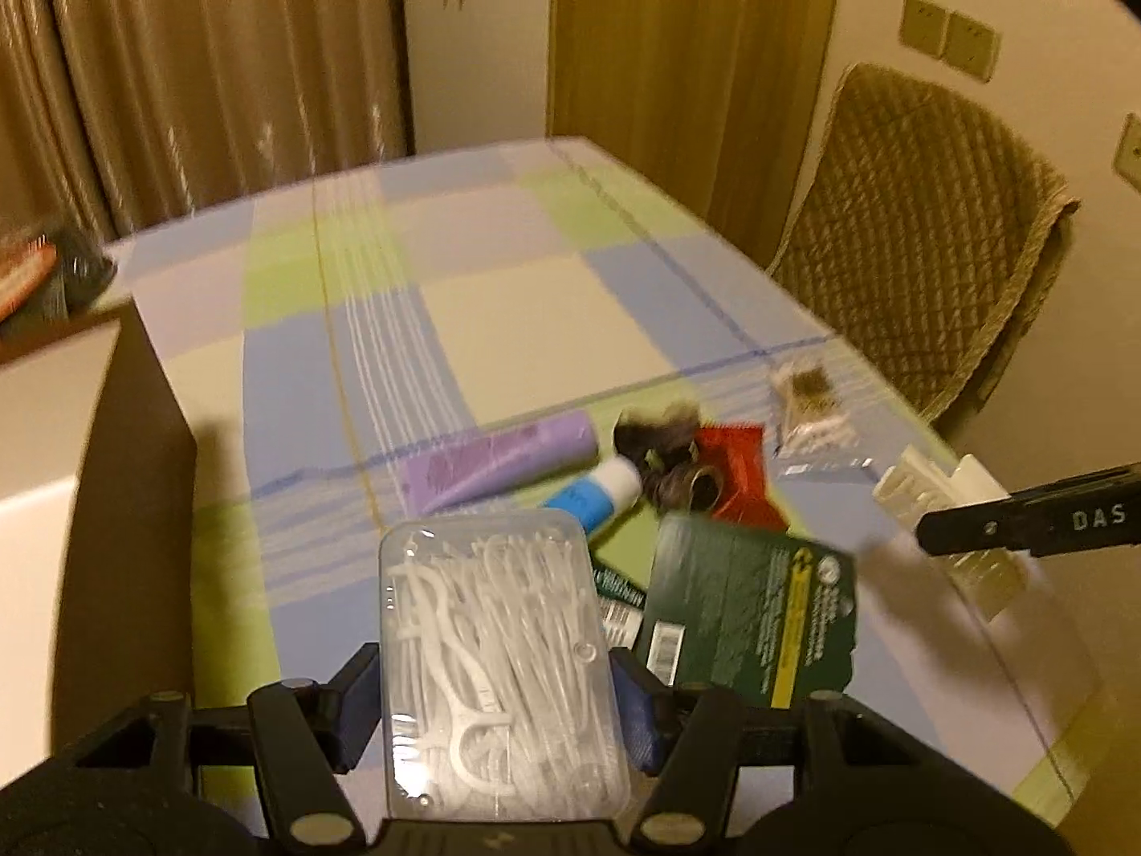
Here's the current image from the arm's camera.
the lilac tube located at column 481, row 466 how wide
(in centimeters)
Best guess: 3.3cm.
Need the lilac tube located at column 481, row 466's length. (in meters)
I make the lilac tube located at column 481, row 466 about 0.110m.
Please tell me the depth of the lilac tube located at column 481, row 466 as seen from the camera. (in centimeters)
I'd say 32.3cm.
